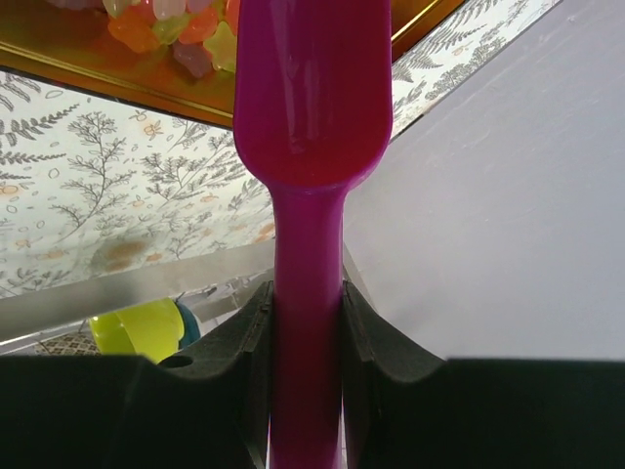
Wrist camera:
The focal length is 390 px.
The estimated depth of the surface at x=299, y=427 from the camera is 11.1 cm.
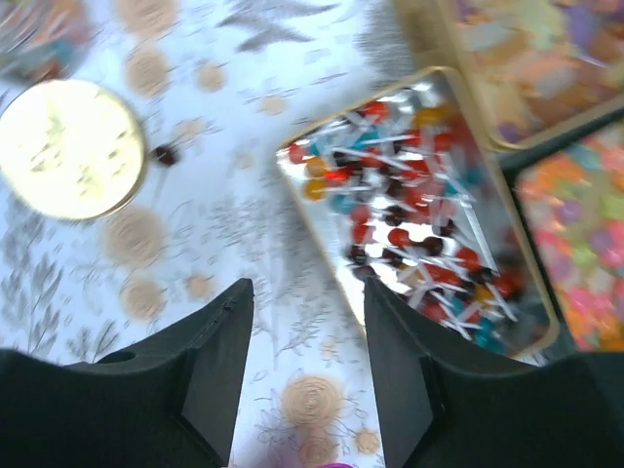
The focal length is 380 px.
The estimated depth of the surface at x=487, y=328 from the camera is 27.7 cm.
